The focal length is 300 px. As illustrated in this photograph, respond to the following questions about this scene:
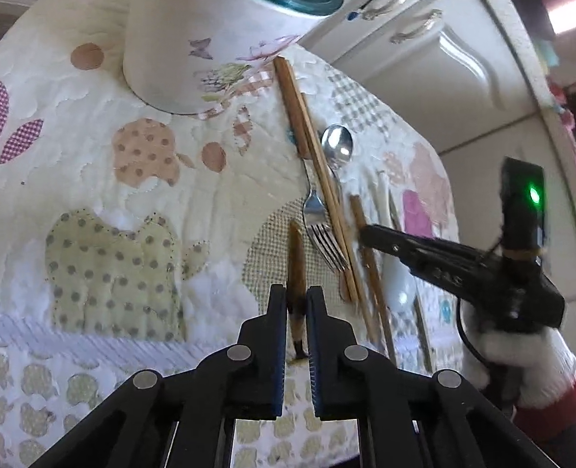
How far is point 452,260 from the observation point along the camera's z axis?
0.182 meters

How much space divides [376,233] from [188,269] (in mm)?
159

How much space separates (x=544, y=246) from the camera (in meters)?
0.146

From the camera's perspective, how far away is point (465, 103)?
0.560 meters

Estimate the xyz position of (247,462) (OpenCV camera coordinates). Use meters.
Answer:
(-0.028, 0.153, 0.158)

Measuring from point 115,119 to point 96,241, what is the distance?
7.9cm

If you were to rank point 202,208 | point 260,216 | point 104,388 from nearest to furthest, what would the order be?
point 104,388
point 202,208
point 260,216

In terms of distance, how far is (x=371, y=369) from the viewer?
2.88 inches

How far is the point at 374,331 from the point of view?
0.257m

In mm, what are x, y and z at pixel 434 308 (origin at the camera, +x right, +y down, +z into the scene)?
(180, 93, 334)

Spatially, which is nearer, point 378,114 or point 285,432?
point 285,432

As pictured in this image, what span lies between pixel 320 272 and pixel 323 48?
435mm

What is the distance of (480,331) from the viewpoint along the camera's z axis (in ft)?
0.584

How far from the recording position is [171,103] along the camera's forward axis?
17.7cm

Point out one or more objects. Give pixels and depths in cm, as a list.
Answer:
- fork (320, 222): 24.7 cm
- wooden chopstick (296, 266): 15.0 cm
- white floral holder (199, 36): 11.9 cm
- quilted patchwork cloth (76, 178): 14.1 cm
- metal spoon (337, 146): 26.4 cm

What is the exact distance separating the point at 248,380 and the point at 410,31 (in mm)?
555

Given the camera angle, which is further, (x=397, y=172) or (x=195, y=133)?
(x=397, y=172)

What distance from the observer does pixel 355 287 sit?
0.822 ft
